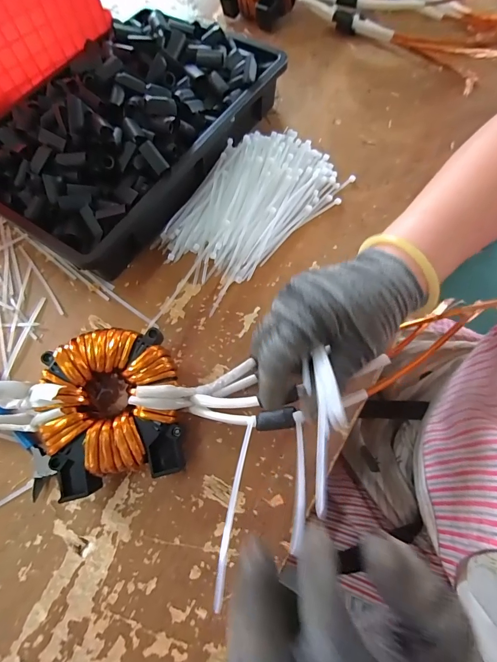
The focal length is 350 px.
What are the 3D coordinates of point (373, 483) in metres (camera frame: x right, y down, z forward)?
(0.154, 0.187, 0.432)

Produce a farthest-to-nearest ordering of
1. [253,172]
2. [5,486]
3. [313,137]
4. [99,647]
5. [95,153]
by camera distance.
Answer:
[313,137] → [253,172] → [95,153] → [5,486] → [99,647]

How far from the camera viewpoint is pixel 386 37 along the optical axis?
20.12 inches

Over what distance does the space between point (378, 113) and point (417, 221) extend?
12.59 inches

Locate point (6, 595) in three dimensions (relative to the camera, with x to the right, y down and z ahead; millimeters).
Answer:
(-197, 215, 284)

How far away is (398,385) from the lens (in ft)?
1.556

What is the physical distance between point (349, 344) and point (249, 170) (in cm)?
28.5

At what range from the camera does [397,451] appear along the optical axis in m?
0.431

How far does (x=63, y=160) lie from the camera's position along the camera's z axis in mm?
348

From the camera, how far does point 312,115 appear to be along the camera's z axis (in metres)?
0.477

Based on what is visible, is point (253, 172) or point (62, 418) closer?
point (62, 418)

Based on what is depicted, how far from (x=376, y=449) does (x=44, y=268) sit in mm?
470

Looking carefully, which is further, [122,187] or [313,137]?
[313,137]

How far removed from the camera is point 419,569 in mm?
144

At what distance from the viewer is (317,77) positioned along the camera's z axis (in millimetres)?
513

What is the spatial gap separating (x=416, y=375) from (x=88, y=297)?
426mm

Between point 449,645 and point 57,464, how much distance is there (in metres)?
0.279

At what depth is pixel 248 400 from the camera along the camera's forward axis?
0.278 meters

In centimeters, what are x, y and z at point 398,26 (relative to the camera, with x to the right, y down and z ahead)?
(22.5, -45.9, 52.1)

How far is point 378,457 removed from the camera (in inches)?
17.78

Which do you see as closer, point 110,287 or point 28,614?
point 28,614

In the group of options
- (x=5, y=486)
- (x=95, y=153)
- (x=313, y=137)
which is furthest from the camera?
(x=313, y=137)

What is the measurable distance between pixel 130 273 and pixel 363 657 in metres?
0.370
